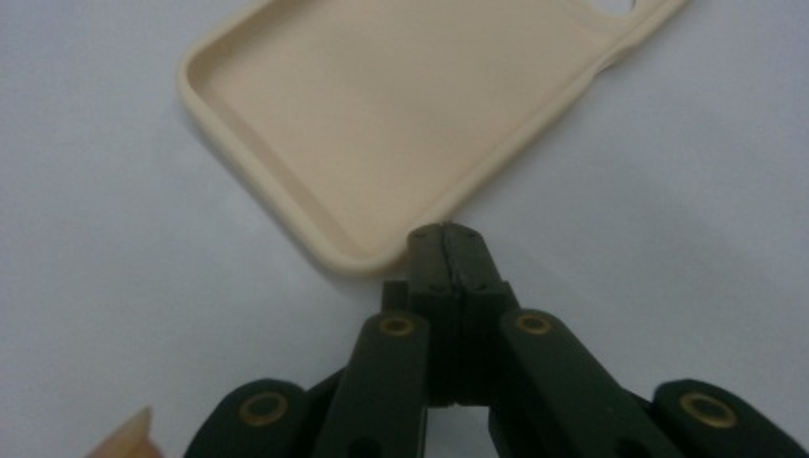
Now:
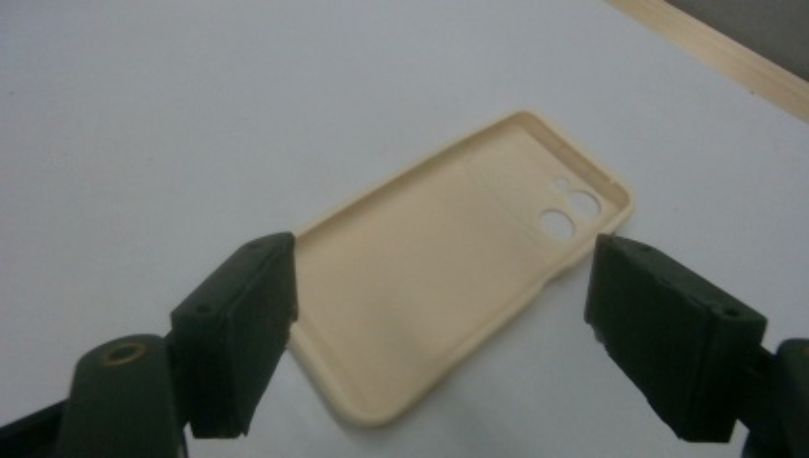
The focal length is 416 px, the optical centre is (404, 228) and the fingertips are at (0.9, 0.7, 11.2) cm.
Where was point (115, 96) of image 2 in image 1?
out of view
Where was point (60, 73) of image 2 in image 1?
out of view
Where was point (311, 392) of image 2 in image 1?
[284, 239]
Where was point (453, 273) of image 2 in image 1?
[463, 73]
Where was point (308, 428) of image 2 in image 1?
[285, 283]
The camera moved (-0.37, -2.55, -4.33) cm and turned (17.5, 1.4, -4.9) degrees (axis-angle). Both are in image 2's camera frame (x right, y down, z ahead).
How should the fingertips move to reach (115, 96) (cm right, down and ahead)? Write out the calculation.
Match in image 1: out of view, so can't triangulate
Depth by eye ≈ 21.0 cm
Right of the camera = (x - centre x) * depth / focal length = (115 - 404) * 21.0 / 416 = -14.6 cm
Down from the camera = (y - centre y) * depth / focal length = (96 - 228) * 21.0 / 416 = -6.7 cm
From the fingertips = (right, down, depth) - fingertips = (-14.6, -6.7, 21.0) - (0.9, 0.7, 11.2) = (-15.5, -7.4, 9.8) cm
Would the fingertips close on that exact spot? no
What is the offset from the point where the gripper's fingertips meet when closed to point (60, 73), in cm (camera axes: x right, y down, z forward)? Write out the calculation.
Match in image 1: out of view, so can't triangulate
Depth by eye ≈ 21.4 cm
Right of the camera ≈ -17.9 cm
Down from the camera ≈ -8.1 cm
From the fingertips = (right, down, depth) - fingertips = (-17.9, -8.1, 21.4) - (0.9, 0.7, 11.2) = (-18.8, -8.8, 10.2) cm
Would the fingertips close on that exact spot? no
